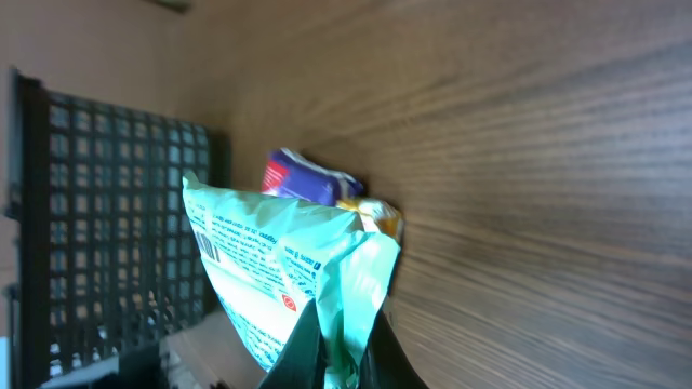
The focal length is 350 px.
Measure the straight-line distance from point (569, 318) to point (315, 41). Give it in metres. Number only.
0.386
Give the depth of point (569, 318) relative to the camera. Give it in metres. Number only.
0.228
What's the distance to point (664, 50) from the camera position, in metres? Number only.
0.195
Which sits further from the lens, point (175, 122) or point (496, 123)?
point (175, 122)
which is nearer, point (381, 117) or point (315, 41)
point (381, 117)
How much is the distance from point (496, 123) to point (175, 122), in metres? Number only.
0.484
